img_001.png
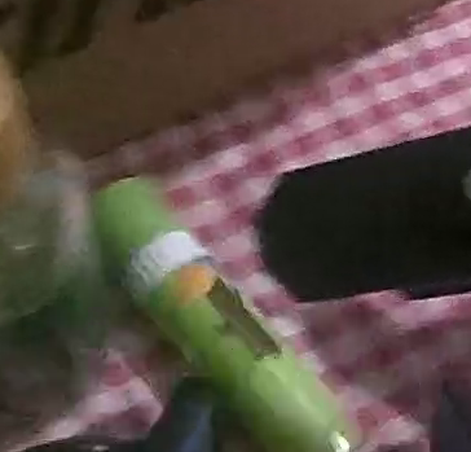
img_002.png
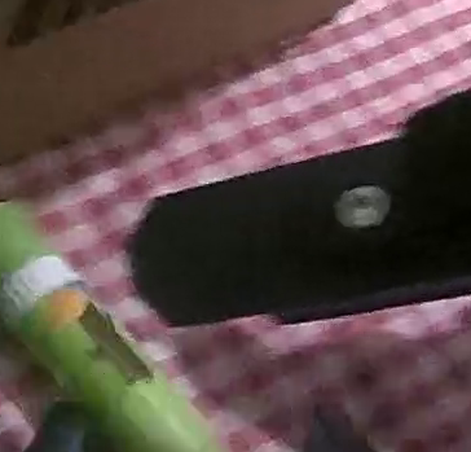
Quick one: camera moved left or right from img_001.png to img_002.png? right
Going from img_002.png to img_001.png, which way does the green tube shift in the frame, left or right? right
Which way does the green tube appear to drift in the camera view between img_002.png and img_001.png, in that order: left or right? right
